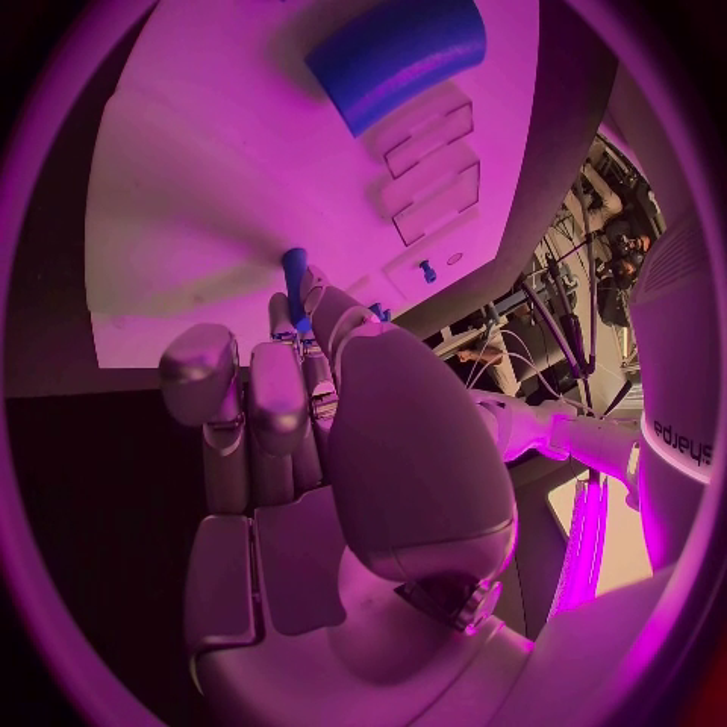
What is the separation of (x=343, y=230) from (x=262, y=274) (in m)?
0.067

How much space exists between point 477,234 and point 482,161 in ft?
0.341

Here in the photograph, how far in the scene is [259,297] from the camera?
0.165 meters

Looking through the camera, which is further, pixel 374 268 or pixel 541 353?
pixel 541 353

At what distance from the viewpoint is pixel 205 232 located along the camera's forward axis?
9.0 cm

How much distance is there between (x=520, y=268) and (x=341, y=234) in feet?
1.674

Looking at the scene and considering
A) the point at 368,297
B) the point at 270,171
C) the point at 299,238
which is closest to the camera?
the point at 270,171

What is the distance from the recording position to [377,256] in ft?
0.604

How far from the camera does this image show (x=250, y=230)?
0.348 feet

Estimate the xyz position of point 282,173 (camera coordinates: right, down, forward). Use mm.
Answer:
(-40, -80, 85)

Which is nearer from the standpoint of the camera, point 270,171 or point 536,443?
point 270,171

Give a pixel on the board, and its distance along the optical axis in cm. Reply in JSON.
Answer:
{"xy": [197, 182], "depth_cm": 6.5}

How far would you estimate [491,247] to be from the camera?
24.5 cm

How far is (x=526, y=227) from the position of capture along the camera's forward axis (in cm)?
22.6

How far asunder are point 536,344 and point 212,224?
1.790m

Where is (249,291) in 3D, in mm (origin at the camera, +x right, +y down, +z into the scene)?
(-91, -48, 153)

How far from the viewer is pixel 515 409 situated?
29.8 centimetres

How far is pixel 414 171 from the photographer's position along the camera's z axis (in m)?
0.098

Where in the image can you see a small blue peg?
(296, 290)
